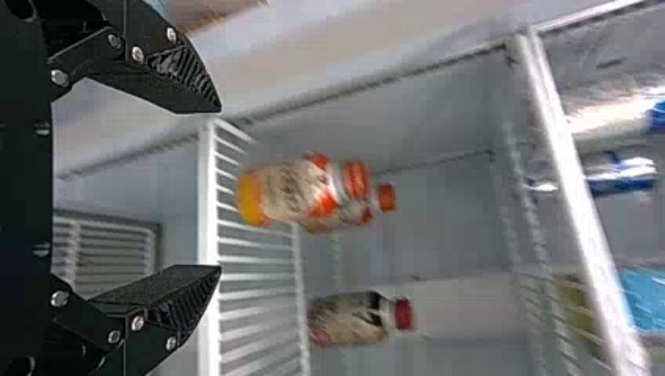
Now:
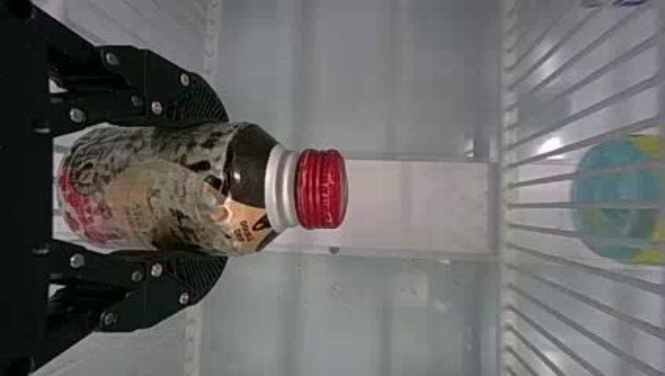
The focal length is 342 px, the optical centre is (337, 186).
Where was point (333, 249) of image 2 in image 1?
[425, 337]
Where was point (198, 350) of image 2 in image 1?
out of view
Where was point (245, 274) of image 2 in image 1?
[375, 358]
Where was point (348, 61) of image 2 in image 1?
[412, 221]
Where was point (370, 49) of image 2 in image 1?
[423, 212]
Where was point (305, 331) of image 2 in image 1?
out of view
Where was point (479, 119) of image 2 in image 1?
[497, 245]
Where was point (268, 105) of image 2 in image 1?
[371, 253]
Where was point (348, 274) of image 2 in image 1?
[438, 352]
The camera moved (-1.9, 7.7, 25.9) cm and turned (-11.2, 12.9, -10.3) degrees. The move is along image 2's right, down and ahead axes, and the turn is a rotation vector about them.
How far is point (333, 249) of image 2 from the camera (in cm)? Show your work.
Same point in image 1: (425, 337)
Lens distortion: small
Without the rotation = (425, 337) rotated by (11.2, -12.9, 10.3) degrees = (323, 266)
Parallax in y = 266 - 249 = 17 px
Pixels from centre = 266 - 186 = 80 px
Depth = (focal length * move down - pixels from centre * move ahead) / parallax = (342 * 7.7 - 80 * 25.9) / 17 = (2633.4 - 2072) / 17 = 561.4 / 17 = 33.0 cm
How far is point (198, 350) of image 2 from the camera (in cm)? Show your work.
Same point in image 1: out of view, so can't triangulate
Estimated depth ~ 32.3 cm
